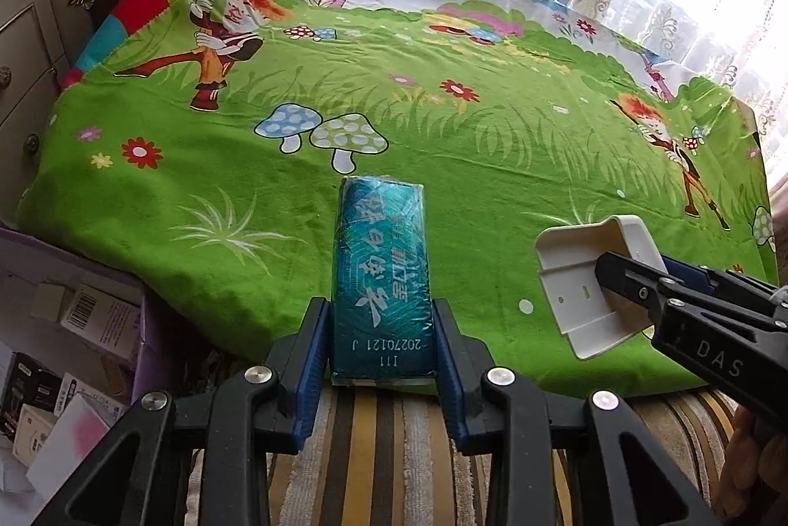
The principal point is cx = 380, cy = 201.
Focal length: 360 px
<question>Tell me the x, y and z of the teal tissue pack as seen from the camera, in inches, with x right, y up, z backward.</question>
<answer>(0.0, -0.7, -4.3)</answer>
